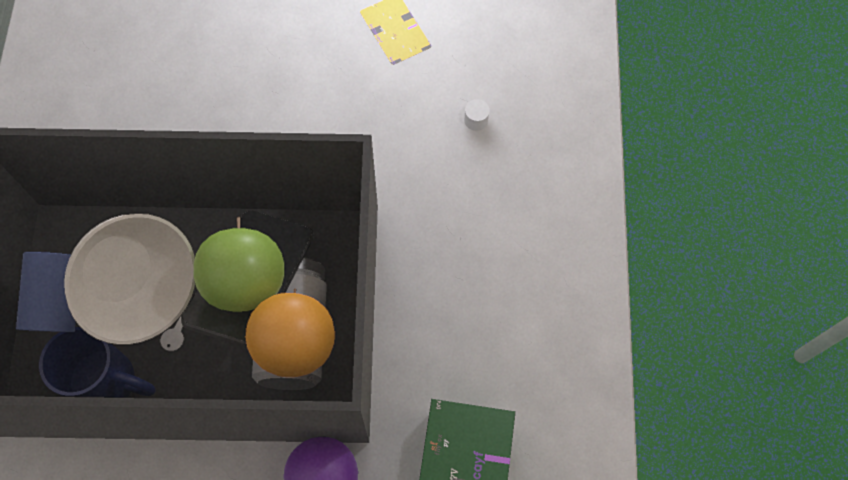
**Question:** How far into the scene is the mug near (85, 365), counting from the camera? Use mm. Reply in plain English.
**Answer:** The mug near (85, 365) lies at roughly 958 mm from the camera.

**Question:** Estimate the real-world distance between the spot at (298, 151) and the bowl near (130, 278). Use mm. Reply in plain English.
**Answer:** Between the spot at (298, 151) and the bowl near (130, 278), the distance is 197 mm.

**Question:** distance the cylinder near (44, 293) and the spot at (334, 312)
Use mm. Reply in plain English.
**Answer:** Between the cylinder near (44, 293) and the spot at (334, 312), the distance is 288 mm.

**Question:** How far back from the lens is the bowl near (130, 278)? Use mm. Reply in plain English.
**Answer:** From the lens, the bowl near (130, 278) is about 870 mm away.

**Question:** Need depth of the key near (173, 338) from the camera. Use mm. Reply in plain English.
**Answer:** The photo places the key near (173, 338) at a depth of 970 mm.

